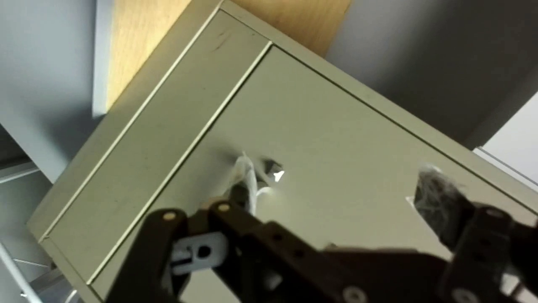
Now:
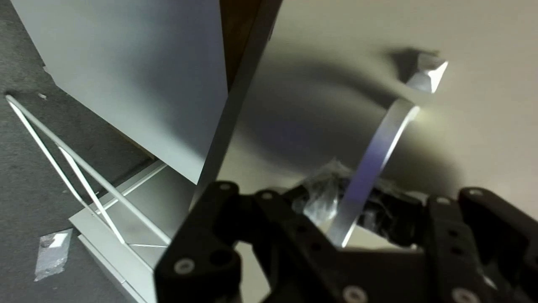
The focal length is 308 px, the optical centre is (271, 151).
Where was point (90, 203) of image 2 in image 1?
out of view
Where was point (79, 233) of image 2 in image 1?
out of view
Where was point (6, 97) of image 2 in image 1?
out of view
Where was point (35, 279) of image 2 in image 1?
out of view
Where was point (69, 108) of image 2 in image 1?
out of view
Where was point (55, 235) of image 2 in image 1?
out of view
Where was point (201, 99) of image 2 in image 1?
[82, 109]
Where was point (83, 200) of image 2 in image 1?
out of view
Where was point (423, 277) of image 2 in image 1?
on the gripper
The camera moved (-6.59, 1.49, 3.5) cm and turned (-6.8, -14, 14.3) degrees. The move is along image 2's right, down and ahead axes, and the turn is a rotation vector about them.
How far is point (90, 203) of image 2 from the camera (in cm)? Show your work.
Match in image 1: out of view, so can't triangulate
Depth by eye ≈ 105.4 cm
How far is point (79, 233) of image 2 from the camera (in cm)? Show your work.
Match in image 1: out of view, so can't triangulate
Depth by eye ≈ 106.5 cm
